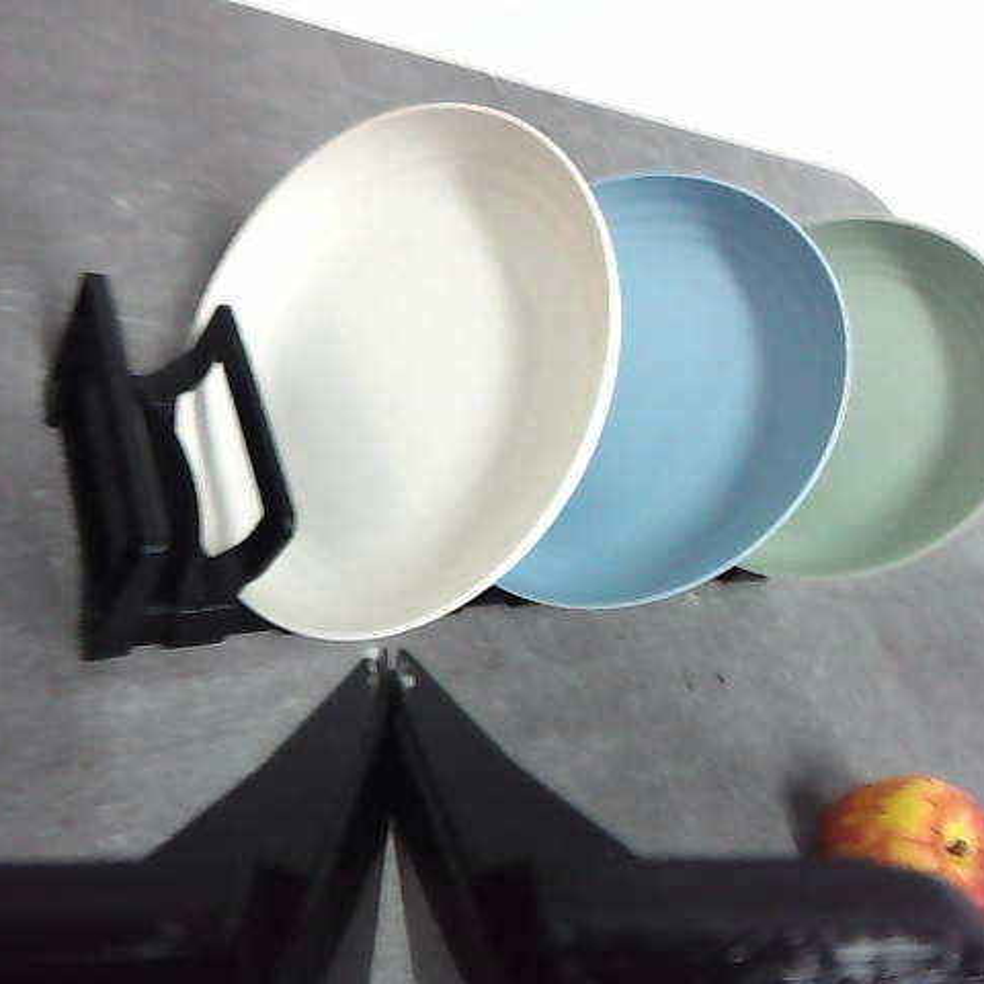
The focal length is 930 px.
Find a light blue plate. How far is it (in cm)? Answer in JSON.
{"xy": [730, 390], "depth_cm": 39.7}
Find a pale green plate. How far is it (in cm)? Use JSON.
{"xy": [921, 456], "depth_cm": 47.6}
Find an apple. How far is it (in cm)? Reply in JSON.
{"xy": [909, 821], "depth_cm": 41.7}
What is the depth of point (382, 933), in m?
0.328
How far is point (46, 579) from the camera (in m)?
0.353
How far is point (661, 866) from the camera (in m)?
0.057
